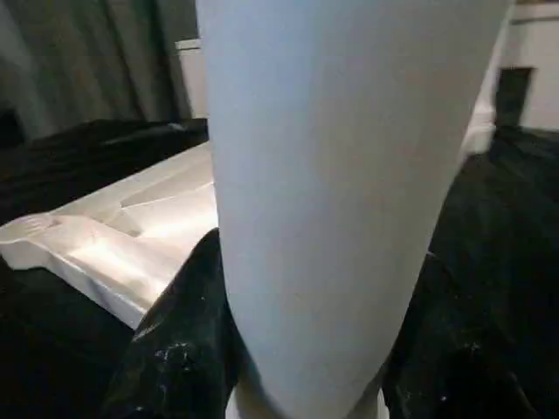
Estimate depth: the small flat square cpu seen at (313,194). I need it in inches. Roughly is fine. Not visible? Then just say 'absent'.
absent
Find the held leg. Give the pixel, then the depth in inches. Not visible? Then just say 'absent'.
(341,175), 2 inches
